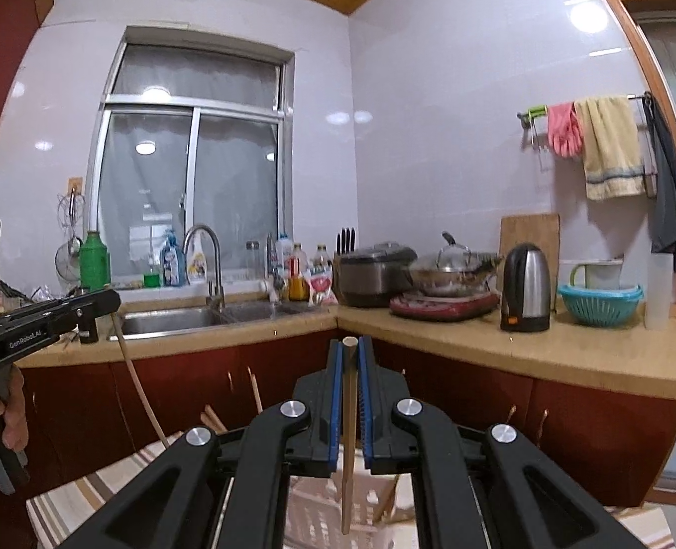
(1) Distance from the surface at 269,174 to the surface at 157,125 (m)? Reply in plain English.
Solution: 0.74 metres or so.
(2) camera to the surface at 294,58 longer than camera to the surface at 507,235?
Solution: yes
(3) Is the surface at 201,231 nearer the camera than the surface at 269,174, or is it the reverse? Reply in plain English.
Solution: the surface at 201,231
(4) Which is closer to the camera if you compare the surface at 157,125 and the surface at 527,334? Reply in plain English.
Solution: The closer one is the surface at 527,334.
